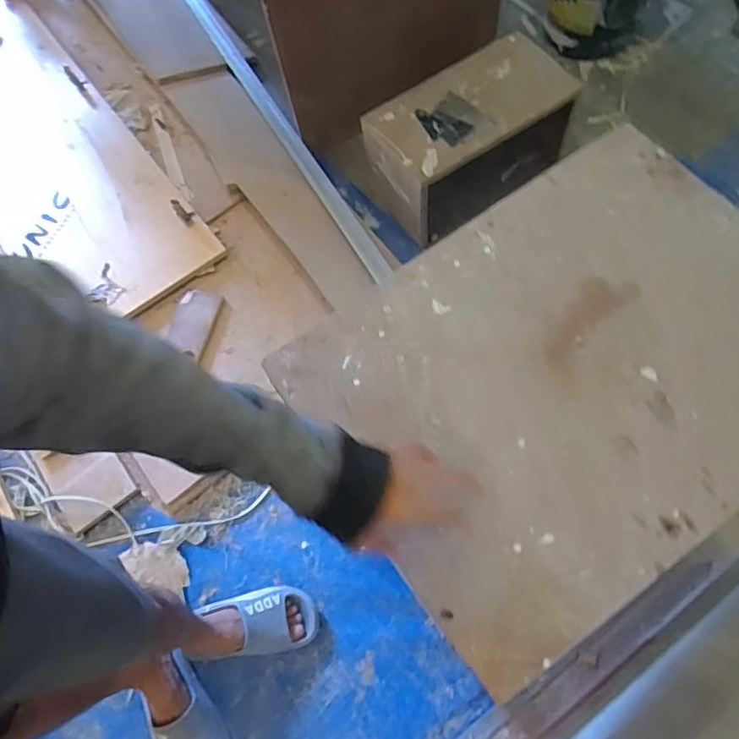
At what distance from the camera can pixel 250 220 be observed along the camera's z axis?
1.48m

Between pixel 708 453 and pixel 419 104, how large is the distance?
99.5 cm

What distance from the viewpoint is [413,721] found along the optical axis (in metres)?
1.06

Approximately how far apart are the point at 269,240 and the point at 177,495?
66.4 centimetres

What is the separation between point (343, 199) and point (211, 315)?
459 mm

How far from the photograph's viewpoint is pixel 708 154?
1496 mm

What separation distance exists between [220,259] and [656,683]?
1241mm

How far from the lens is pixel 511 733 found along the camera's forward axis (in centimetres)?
103.7

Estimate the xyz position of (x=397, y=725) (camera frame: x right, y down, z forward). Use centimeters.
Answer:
(5.3, 66.4, 106.3)

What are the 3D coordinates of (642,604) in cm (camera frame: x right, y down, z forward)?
(53.7, 46.4, 112.3)

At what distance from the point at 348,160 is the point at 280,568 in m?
1.14

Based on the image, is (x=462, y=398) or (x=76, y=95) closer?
(x=462, y=398)

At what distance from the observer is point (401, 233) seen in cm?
147.6

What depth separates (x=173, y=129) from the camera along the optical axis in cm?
157.7

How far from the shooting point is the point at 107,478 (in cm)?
126.5

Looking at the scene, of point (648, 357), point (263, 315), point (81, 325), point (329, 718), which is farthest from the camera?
point (263, 315)

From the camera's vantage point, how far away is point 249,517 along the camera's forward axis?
1.23m

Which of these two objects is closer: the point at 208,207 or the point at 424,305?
the point at 424,305

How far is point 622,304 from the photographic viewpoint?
69.0cm

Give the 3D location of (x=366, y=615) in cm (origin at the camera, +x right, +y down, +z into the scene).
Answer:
(-0.6, 48.9, 113.0)

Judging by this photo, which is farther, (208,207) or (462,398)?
(208,207)

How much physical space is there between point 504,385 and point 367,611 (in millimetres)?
677

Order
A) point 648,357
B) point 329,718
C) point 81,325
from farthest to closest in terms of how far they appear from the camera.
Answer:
point 329,718, point 648,357, point 81,325
